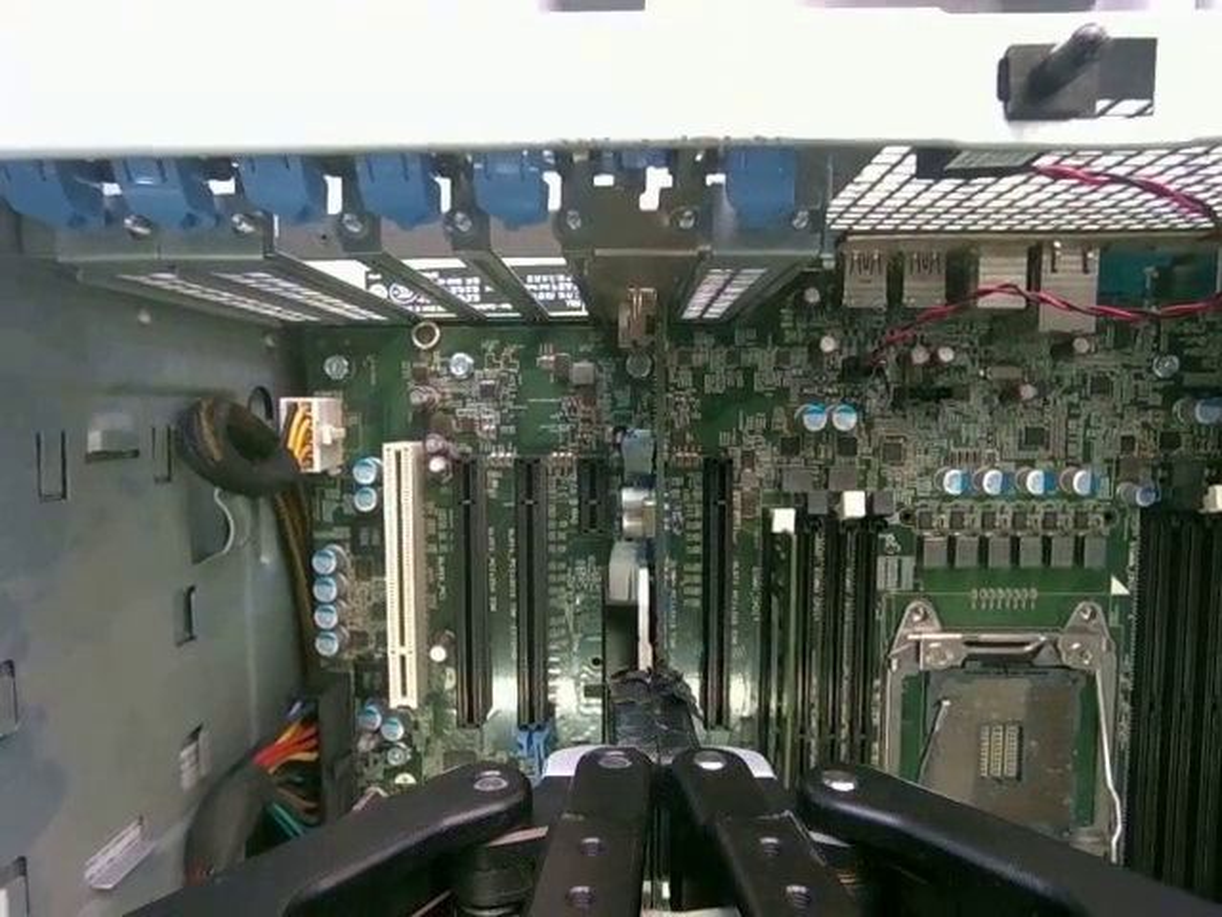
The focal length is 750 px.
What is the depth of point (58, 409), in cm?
15.1
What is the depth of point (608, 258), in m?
0.141
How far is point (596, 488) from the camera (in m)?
0.244
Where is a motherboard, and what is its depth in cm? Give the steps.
Location: (875, 545)
Opposite edges: (311, 498), (1193, 582)
Size in pixels = √((1193 - 311)² + (582 - 498)²) = 886 px
Actual size ≈ 29.3 cm
Depth = focal length · actual size / size in pixels = 750 · 29.3 / 886 = 24.8 cm
